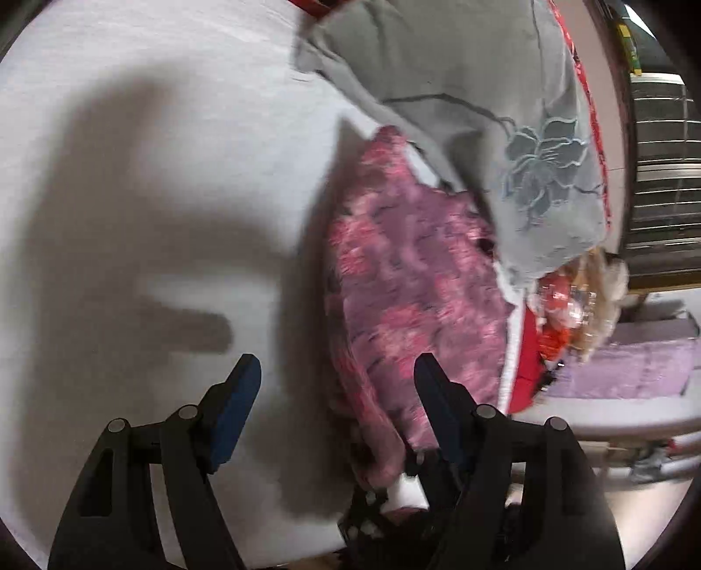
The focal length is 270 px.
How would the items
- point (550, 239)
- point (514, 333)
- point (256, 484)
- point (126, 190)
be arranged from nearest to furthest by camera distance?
point (126, 190), point (256, 484), point (550, 239), point (514, 333)

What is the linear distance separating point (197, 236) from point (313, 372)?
4.40 inches

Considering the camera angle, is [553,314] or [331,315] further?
[553,314]

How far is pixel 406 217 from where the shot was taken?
21.3cm

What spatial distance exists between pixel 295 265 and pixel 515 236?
0.34m

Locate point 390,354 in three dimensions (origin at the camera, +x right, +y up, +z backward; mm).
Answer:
(37, -51, -195)

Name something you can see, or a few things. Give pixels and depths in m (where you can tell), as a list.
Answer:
- white bed cover [132, 219]: 0.104 m
- stitched flower [558, 153]
- purple mat [635, 368]

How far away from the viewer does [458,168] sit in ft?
0.84

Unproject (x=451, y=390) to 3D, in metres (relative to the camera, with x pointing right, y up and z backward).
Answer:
(0.038, -0.036, -0.083)

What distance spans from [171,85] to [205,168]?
0.229 ft

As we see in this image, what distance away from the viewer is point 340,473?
187 mm

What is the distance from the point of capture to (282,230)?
0.531 feet

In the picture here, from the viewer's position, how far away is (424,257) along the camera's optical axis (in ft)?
0.76

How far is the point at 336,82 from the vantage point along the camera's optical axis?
177 millimetres

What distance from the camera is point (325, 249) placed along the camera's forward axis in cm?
16.3

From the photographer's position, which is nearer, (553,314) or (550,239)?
(550,239)

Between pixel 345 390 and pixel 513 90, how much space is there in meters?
0.28

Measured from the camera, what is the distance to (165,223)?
11.7 centimetres
